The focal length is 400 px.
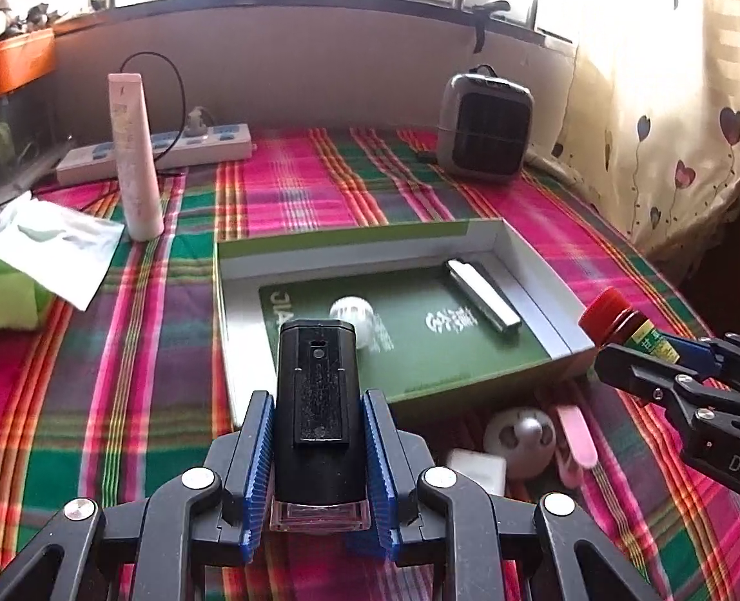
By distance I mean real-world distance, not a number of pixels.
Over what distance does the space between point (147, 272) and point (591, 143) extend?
0.710 metres

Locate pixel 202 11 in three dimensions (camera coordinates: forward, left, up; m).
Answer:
(0.439, 0.233, 0.438)

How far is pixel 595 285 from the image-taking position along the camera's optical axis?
348 mm

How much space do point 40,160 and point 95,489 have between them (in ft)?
1.832

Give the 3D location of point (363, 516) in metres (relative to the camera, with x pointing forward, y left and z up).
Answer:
(0.100, 0.000, -0.060)

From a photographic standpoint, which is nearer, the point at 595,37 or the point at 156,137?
the point at 156,137

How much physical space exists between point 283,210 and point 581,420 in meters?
0.304

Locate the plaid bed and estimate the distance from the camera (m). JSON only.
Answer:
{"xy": [58, 377], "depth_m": 0.190}

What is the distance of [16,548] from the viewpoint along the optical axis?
4.25 inches

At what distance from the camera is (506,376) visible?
8.03 inches

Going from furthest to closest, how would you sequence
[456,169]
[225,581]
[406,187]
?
[456,169]
[406,187]
[225,581]

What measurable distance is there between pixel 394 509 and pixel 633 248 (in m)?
0.500

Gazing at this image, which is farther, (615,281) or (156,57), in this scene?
(156,57)

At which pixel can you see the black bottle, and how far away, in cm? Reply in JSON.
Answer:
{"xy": [318, 410], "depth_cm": 10.6}

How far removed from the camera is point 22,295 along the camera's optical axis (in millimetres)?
191

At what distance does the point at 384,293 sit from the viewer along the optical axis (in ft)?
0.947

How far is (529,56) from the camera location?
1.826 feet

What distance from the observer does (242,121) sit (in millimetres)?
560

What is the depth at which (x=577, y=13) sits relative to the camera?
0.491 m
